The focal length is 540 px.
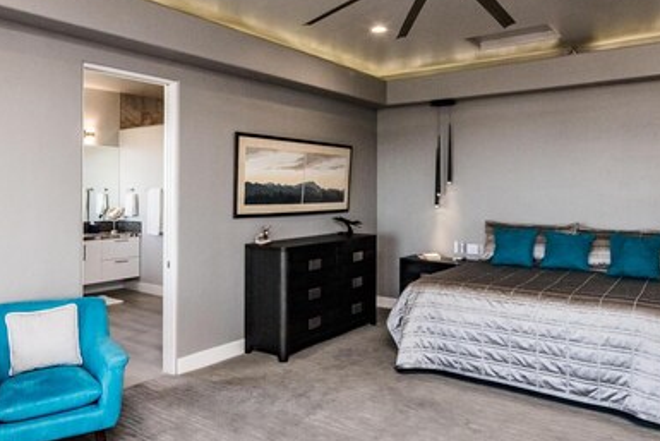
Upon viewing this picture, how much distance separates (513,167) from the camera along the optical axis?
20.2 ft

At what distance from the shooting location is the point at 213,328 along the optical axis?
4.74 meters

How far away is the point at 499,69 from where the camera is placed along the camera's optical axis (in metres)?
5.78

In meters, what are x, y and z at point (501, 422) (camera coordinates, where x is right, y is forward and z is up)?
(1.12, 3.68, -1.33)

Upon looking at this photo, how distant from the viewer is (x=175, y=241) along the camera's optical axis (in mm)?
4395

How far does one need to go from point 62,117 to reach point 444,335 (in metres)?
3.33

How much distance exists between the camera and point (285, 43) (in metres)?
5.25

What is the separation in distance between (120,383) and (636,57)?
16.9 feet

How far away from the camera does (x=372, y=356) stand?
5.01m

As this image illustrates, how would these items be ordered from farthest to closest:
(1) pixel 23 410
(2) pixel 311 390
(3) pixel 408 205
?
(3) pixel 408 205 → (2) pixel 311 390 → (1) pixel 23 410

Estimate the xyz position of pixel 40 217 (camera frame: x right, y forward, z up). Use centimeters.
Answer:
(-190, 339, 2)

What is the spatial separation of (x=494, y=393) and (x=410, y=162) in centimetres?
337

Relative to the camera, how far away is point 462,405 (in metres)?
3.94

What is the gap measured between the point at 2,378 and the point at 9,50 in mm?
1979

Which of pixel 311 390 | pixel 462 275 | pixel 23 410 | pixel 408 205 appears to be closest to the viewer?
pixel 23 410

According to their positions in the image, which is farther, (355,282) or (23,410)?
(355,282)

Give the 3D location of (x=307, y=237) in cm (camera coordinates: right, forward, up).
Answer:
(-25, 574, -18)

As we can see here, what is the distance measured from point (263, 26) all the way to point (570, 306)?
11.3 feet

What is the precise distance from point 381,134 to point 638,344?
4.10 metres

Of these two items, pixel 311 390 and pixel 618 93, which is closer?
pixel 311 390

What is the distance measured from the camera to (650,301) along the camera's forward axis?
403 centimetres

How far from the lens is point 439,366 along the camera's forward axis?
4487mm

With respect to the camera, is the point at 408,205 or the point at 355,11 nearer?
the point at 355,11
